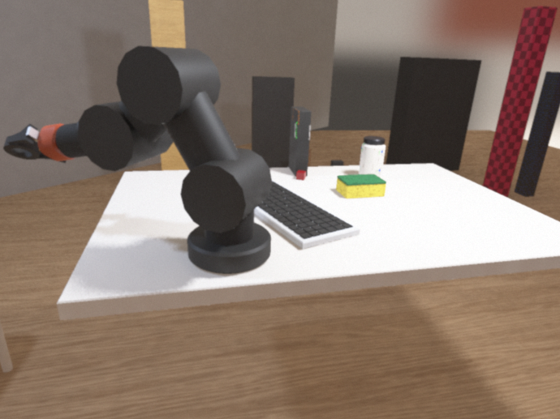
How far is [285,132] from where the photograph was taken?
2797mm

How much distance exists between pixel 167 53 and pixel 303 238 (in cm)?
35.8

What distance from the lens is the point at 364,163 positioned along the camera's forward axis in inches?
40.36

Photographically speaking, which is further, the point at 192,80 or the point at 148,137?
the point at 148,137

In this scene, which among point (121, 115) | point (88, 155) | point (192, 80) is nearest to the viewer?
point (192, 80)

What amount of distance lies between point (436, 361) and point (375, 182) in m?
0.869

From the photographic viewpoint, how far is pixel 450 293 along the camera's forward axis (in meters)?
1.823

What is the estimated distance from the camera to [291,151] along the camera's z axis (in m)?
1.091

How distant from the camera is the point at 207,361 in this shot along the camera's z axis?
1.381 meters

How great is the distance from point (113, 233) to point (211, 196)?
0.259 m

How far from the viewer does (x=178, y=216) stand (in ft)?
2.554

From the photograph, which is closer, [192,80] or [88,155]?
[192,80]

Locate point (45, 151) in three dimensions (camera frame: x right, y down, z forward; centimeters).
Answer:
(-39.8, -9.8, 66.4)

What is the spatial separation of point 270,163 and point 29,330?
5.936ft

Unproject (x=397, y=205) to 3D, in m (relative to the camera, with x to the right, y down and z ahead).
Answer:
(0.268, -0.009, 0.880)

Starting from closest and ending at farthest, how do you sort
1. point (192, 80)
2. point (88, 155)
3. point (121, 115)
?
point (192, 80) → point (121, 115) → point (88, 155)

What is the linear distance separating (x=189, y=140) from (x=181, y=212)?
280 millimetres

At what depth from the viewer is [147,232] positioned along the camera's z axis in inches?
27.91

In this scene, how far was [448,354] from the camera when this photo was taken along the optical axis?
1448 millimetres

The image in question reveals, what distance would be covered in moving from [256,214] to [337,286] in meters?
0.266

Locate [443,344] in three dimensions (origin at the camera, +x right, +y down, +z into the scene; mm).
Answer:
(633, 524, 1496)

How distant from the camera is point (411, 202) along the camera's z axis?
903 mm

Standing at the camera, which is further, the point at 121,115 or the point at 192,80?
the point at 121,115
